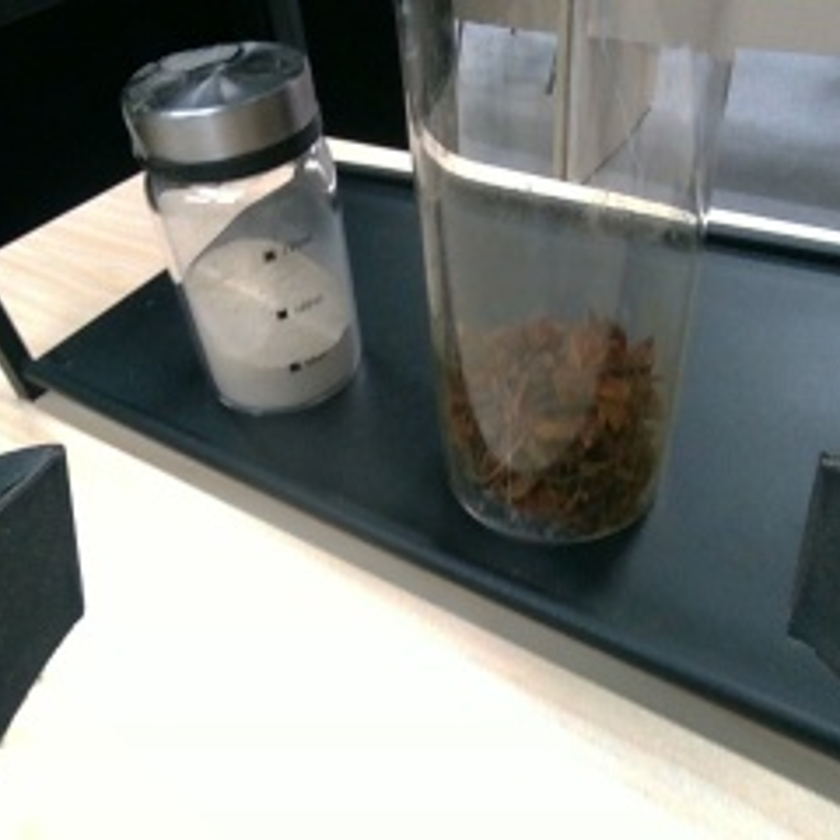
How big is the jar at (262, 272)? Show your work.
True size ≈ 11.5 cm
Opposite edges: (205, 50), (297, 406)
Size in pixels = √((297 − 205)² + (406 − 50)²) = 368 px
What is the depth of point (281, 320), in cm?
24.1
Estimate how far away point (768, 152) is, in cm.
173.6
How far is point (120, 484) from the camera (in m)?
0.266
